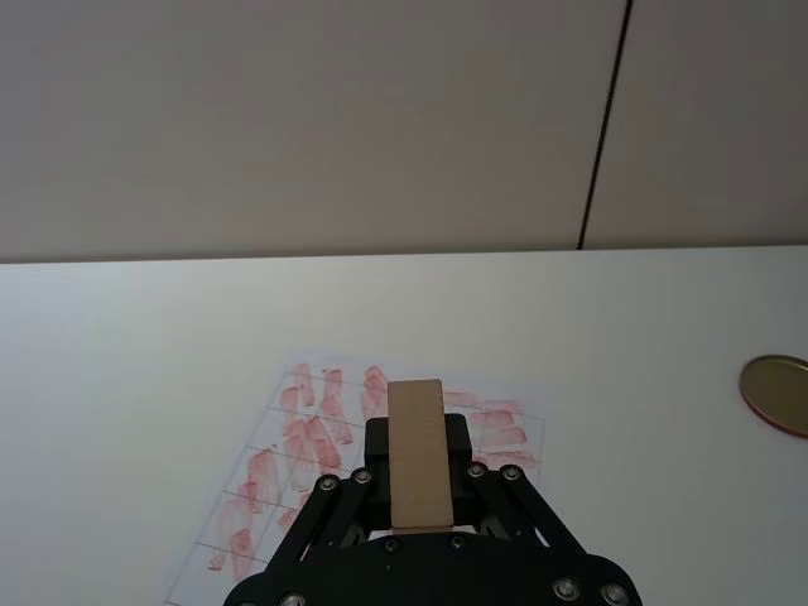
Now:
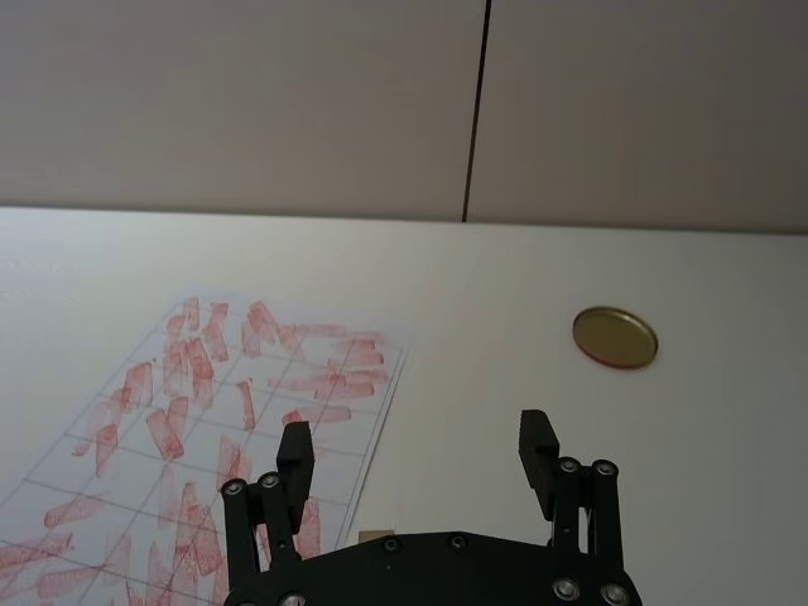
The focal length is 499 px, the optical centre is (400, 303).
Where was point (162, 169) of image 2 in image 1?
[248, 213]
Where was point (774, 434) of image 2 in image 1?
out of view
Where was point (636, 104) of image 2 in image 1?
[806, 103]
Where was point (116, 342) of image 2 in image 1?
[231, 425]
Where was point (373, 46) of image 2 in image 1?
[486, 66]
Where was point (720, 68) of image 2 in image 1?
out of view
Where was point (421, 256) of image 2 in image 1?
[543, 298]
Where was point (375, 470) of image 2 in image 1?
hidden
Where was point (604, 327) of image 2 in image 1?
[778, 379]
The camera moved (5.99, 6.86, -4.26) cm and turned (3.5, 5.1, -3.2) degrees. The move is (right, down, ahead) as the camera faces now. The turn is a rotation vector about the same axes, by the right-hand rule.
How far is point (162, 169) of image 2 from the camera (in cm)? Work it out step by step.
In image 1: (248, 213)
Lens distortion: small
Corrected for the turn = (248, 213) rotated by (-3.5, -5.1, 3.2) degrees = (204, 232)
Parallax in y = 232 - 169 = 63 px
Pixels from centre = 232 - 303 = -71 px
Depth = (focal length * move down - pixels from centre * move ahead) / parallax = (499 * 6.86 - (-71) * (-4.26)) / 63 = (3423.14 - 302.46) / 63 = 3120.68 / 63 = 49.5 cm
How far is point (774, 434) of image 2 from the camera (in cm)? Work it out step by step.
In image 1: out of view, so can't triangulate
Depth by eye: about 33.6 cm
